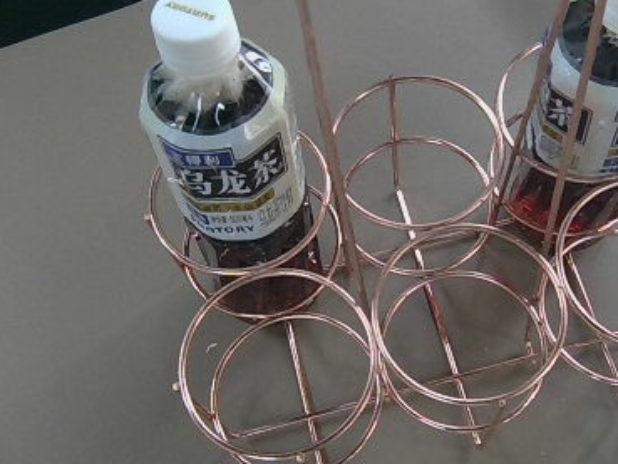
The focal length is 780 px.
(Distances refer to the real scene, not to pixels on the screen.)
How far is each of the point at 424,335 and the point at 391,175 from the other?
11.2 cm

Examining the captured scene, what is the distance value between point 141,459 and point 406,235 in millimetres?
205

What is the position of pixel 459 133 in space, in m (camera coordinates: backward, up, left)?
(-0.514, 0.065, -0.100)

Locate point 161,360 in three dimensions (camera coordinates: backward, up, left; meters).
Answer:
(-0.471, -0.077, 0.087)

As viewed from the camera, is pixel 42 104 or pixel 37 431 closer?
pixel 37 431

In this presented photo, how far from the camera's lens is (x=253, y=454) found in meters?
0.410

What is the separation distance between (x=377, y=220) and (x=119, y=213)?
0.169 meters

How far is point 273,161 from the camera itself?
0.338 m

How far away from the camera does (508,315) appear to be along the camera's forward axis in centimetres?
45.5

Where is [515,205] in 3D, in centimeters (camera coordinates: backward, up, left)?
(-41.7, 1.5, -11.2)

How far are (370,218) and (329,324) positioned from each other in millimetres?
70

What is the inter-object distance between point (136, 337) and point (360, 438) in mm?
150

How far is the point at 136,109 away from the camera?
554 mm

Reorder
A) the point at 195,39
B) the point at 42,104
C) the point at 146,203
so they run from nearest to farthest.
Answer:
the point at 195,39
the point at 146,203
the point at 42,104

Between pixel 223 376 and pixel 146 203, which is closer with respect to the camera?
pixel 223 376

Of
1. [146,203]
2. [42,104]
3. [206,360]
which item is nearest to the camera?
[206,360]

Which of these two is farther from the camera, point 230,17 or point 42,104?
point 42,104

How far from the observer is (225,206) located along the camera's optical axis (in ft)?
1.148

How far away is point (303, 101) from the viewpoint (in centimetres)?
54.0

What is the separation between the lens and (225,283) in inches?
16.42

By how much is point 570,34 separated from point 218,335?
0.874 feet

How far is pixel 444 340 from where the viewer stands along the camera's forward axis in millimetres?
450

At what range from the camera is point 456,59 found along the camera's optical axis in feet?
1.774
